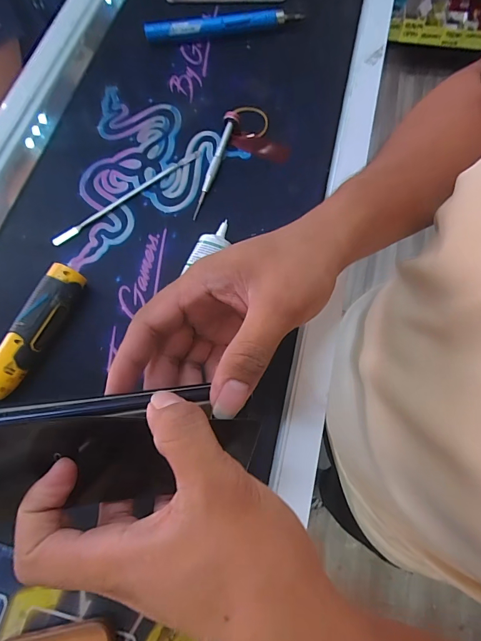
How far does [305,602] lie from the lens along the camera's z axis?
140 millimetres

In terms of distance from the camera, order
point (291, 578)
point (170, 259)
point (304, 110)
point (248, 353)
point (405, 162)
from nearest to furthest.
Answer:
point (291, 578) → point (248, 353) → point (405, 162) → point (170, 259) → point (304, 110)

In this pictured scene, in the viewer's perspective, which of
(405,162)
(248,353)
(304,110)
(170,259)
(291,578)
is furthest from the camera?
(304,110)

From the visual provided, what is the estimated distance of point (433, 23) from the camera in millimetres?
1722

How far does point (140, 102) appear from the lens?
402 mm

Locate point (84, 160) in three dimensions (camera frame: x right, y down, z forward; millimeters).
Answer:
(-159, -163, 375)

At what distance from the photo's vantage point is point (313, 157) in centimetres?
37.9

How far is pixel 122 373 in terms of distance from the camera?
0.205 metres

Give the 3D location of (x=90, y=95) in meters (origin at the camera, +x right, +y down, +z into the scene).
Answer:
(-0.166, -0.250, 0.411)

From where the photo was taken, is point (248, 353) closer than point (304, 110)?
Yes

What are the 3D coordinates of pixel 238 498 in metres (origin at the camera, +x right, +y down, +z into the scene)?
(-0.001, 0.071, 0.148)

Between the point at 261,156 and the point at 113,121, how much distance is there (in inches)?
6.45

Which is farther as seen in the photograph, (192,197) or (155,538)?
(192,197)

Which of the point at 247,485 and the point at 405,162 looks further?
the point at 405,162

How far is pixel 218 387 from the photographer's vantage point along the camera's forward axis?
191 mm

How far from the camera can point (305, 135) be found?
0.389 metres

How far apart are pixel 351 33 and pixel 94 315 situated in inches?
17.16

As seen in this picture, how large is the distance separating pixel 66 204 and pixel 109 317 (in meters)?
0.126

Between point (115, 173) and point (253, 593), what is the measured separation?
36.3 cm

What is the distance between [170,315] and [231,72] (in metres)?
0.343

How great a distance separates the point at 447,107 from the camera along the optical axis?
0.967 feet

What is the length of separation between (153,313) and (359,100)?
34.8 centimetres

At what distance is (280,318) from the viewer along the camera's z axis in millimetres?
190
